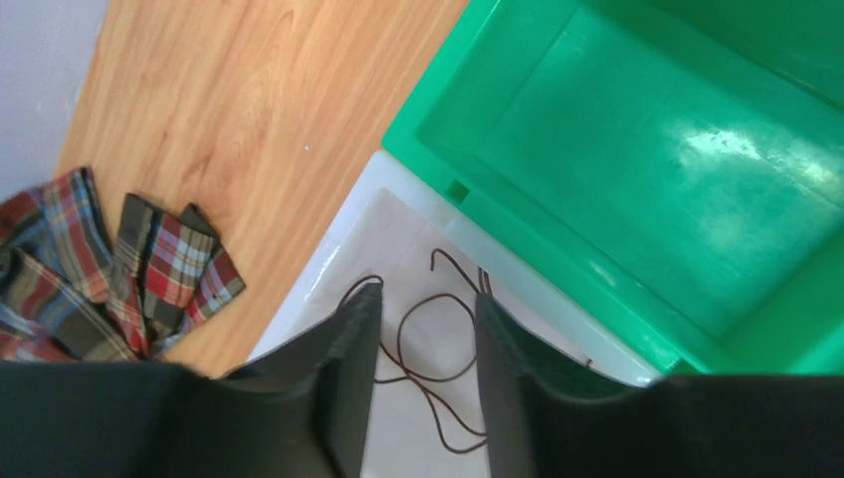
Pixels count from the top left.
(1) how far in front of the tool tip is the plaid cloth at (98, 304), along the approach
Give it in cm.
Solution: 9.2 centimeters.
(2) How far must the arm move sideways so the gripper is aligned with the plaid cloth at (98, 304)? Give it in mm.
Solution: Left 263 millimeters.
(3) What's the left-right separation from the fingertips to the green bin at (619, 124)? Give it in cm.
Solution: Right 8.6 centimeters.
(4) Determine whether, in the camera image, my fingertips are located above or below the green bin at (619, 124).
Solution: Below.
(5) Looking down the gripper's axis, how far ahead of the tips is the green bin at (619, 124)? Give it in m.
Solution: 0.087 meters.
